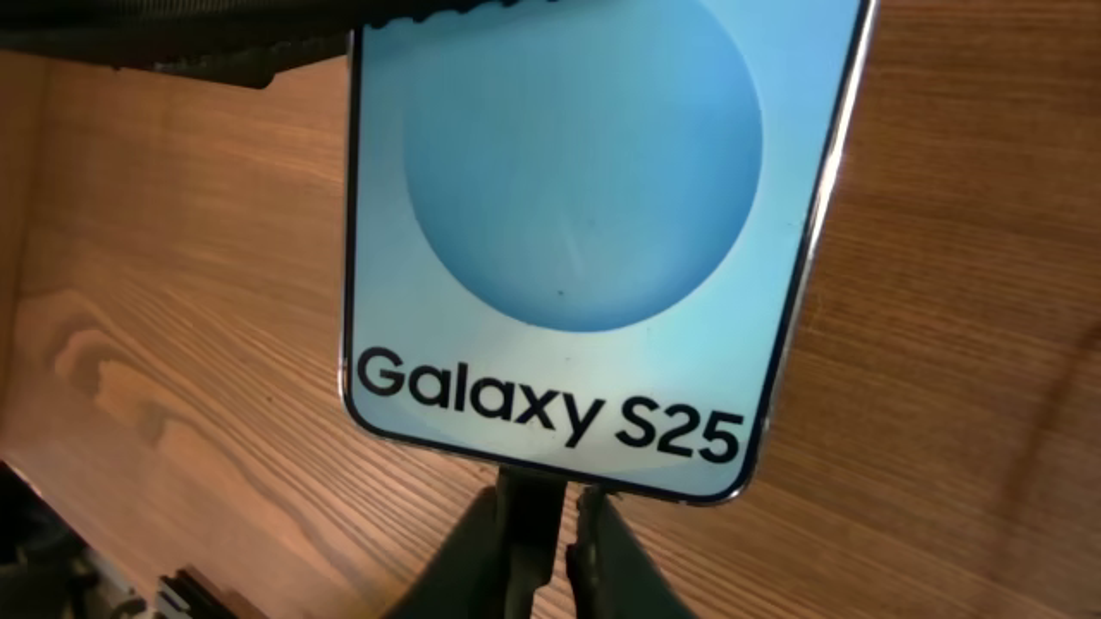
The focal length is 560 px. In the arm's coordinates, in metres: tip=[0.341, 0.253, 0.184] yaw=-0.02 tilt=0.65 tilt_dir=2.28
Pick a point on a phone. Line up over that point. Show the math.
Phone: pixel (594, 140)
Where the gripper would land: (543, 513)
Gap right in the picture ≈ 0.016 m
Gap up in the picture ≈ 0.056 m
Picture right, in the arm's axes = (cos(yaw), sin(yaw)) = (cos(-0.02), sin(-0.02)) = (1.000, -0.020)
Picture up, in the arm's axes = (-sin(yaw), cos(yaw)) = (0.020, 1.000)
Move = gap right × picture right + gap up × picture up = 0.016 × (1.000, -0.020) + 0.056 × (0.020, 1.000) = (0.017, 0.056) m
Goal = tip + move = (0.341, 0.253) + (0.017, 0.056) = (0.358, 0.309) m
Length of the move = √(0.017² + 0.056²) = 0.059 m
Lined up before the move (within 0.02 m)? 0.059 ≥ 0.02, so no
